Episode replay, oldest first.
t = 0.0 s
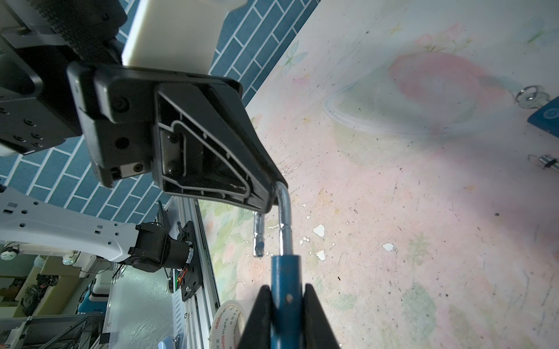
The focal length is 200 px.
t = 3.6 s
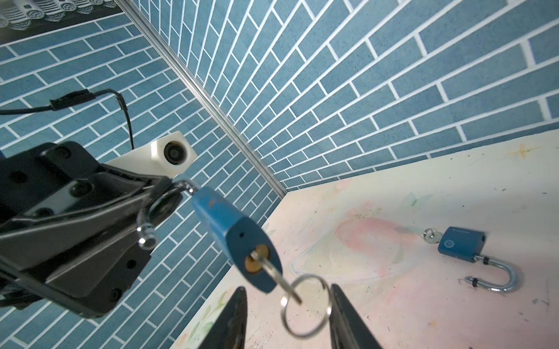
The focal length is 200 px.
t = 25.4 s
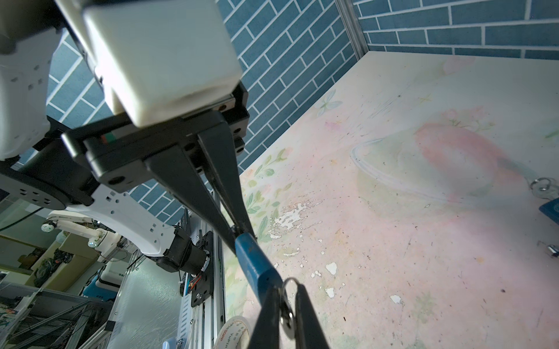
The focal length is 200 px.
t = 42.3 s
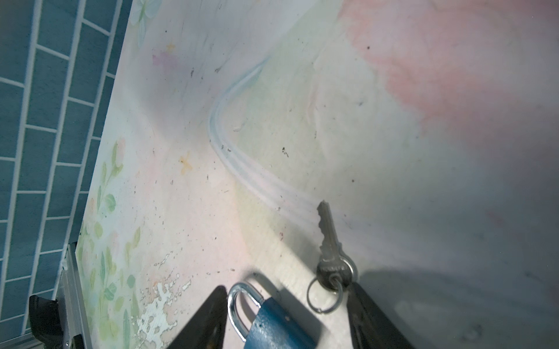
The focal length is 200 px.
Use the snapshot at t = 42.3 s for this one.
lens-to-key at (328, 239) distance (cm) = 10.6
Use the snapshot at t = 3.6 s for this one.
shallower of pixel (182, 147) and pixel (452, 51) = pixel (182, 147)
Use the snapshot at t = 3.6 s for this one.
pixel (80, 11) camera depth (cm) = 59.9
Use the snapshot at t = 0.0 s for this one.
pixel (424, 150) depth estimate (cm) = 26.1
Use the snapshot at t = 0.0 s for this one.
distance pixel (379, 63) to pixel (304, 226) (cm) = 30.9
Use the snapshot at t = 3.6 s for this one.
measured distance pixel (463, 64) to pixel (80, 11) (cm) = 98.7
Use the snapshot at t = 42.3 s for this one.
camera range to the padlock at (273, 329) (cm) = 10.8
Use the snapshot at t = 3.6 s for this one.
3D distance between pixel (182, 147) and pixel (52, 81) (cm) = 68.3
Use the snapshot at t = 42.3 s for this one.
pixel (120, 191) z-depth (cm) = 29.0
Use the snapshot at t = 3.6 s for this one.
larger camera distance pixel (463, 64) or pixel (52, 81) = pixel (52, 81)
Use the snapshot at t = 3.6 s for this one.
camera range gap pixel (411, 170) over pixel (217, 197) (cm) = 33.7
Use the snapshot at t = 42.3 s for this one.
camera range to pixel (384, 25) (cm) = 9.7
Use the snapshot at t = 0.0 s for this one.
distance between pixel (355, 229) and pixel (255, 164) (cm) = 22.8
